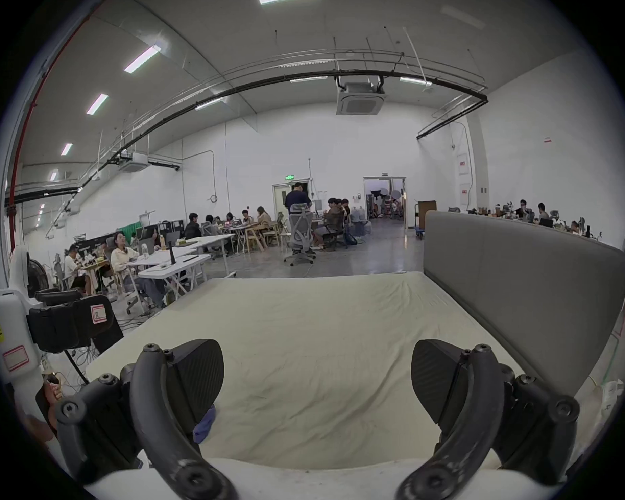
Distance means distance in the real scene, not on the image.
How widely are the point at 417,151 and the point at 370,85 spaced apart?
4.70 metres

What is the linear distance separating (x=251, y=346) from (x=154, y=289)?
7.663 ft

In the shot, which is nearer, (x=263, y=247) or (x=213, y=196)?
(x=263, y=247)

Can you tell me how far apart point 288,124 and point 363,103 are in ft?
14.10

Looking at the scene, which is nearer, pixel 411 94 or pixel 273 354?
pixel 273 354

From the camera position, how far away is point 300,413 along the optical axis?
44.4 centimetres

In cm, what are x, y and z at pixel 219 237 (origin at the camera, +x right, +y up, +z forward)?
(-144.6, 19.0, 277.0)

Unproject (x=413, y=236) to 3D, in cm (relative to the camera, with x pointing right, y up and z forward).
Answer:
(326.4, 44.2, 565.4)

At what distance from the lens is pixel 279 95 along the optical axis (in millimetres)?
5362

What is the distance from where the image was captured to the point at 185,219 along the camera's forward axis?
777.2cm

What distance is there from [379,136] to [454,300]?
743.1 centimetres

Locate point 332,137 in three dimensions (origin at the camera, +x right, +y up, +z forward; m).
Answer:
(0.748, 4.316, 6.568)

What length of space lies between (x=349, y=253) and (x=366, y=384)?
3.90 metres

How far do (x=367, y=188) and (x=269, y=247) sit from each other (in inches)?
182.86

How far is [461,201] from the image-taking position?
20.182ft

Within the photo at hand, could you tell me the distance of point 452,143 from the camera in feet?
19.40

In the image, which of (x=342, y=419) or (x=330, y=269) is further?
(x=330, y=269)

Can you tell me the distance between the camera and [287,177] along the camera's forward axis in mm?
7064

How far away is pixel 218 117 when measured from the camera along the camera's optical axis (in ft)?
20.09

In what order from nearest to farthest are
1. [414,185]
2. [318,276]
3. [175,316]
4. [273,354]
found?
[273,354], [175,316], [318,276], [414,185]

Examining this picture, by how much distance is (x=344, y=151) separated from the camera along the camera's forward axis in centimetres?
665.8

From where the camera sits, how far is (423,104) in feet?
18.21

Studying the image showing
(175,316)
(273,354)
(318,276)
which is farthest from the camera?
(318,276)
